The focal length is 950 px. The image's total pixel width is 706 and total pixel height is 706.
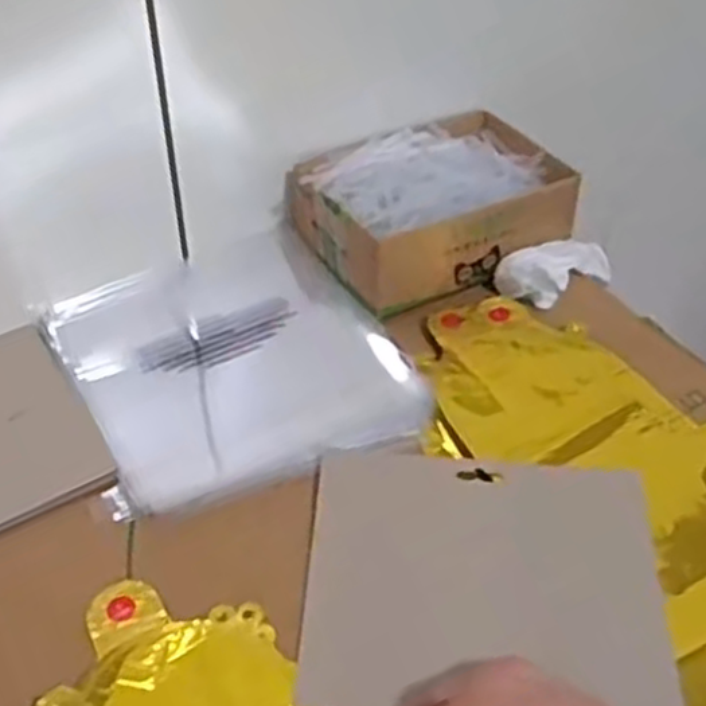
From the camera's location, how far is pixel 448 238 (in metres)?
0.684

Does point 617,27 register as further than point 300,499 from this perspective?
Yes

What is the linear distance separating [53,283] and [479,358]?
31.4 centimetres

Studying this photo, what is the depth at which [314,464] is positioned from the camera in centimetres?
59.3

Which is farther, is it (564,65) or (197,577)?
(564,65)

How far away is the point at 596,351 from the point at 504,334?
64 millimetres

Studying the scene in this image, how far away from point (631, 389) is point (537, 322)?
0.086 meters

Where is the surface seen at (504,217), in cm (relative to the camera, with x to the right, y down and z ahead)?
(11.3, -10.1, 70.7)

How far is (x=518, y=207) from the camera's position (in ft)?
2.329

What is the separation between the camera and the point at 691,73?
1.380 metres

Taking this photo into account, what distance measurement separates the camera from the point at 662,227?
1529mm

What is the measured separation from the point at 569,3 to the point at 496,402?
97.4cm

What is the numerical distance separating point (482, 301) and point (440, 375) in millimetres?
87

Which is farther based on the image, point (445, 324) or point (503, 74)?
point (503, 74)

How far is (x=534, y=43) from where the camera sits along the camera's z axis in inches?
57.11

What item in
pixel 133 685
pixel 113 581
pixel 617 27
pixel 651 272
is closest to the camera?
pixel 133 685

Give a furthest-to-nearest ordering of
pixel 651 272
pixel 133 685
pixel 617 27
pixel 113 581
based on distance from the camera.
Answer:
1. pixel 651 272
2. pixel 617 27
3. pixel 113 581
4. pixel 133 685

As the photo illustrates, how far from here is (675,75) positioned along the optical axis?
1395 mm

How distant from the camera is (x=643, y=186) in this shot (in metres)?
1.513

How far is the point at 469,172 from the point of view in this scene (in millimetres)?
728

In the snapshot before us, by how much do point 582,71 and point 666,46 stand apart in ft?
0.401

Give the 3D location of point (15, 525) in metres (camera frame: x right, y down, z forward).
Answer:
(-0.210, 0.107, 0.589)

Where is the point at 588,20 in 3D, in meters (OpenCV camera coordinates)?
(0.351, -0.495, 1.406)
